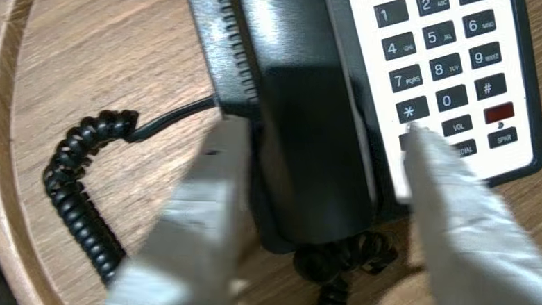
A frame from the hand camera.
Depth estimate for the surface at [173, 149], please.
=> That's 0.254 m.
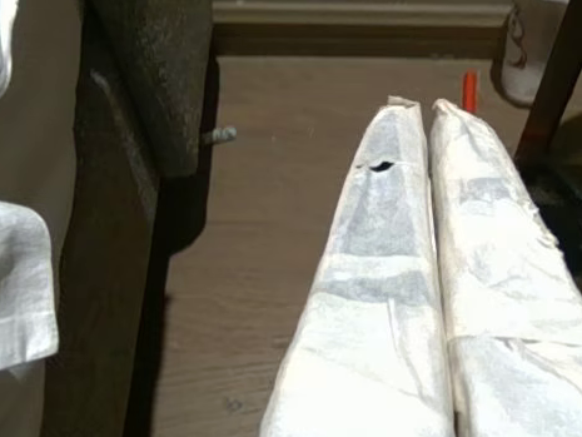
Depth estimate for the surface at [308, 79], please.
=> That's 0.942 m.
